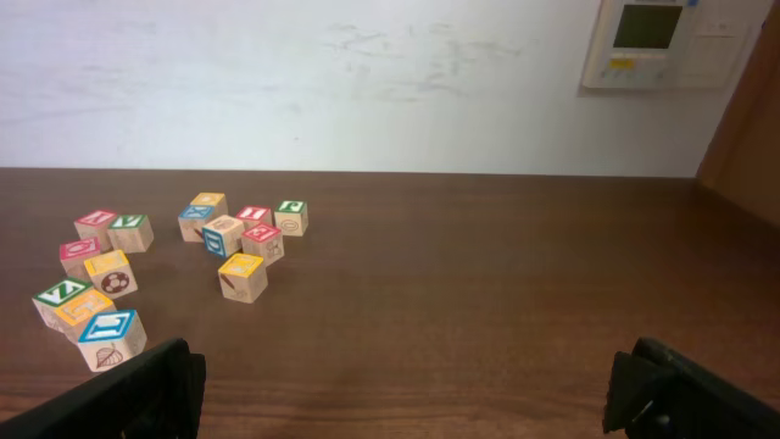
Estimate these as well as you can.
Query: In a mirror-image copy of this picture, where would the blue-faced cube at 112,340 be relative to the yellow-faced cube at 241,272: left or right?
Result: right
Query: If the image is read out row by row starting from the top, is the yellow-faced cube at 241,272 reached after the blue-faced cube at 112,340?
Result: no
Query: If a push sent the blue-faced cube at 112,340 sliding away from the yellow-faced cube at 241,272, which direction would it head from the camera's viewpoint, right or left?
Result: left
Query: If the photo were a map with north at the top, would the blue-faced cube at 112,340 be south of the yellow-faced cube at 241,272?
Result: yes
